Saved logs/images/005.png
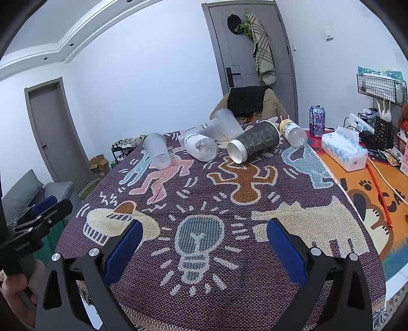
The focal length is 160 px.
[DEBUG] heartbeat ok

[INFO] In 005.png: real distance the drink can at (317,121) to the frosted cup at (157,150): 57.1 cm
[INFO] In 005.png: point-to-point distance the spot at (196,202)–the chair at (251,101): 91.3 cm
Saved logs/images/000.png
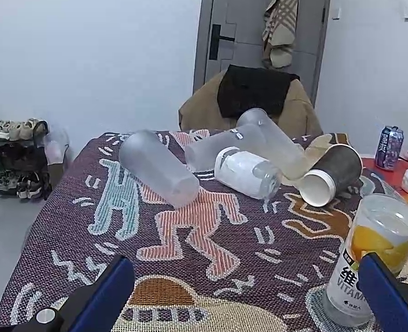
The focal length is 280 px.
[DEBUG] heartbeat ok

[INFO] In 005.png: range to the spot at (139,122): 200.3 cm
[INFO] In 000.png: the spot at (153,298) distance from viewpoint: 27.5 cm
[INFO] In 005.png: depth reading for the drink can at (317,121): 43.5 cm
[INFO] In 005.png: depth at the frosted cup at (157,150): 47.1 cm
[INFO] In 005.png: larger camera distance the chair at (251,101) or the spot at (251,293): the chair at (251,101)
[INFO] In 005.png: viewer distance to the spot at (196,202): 31.3 cm
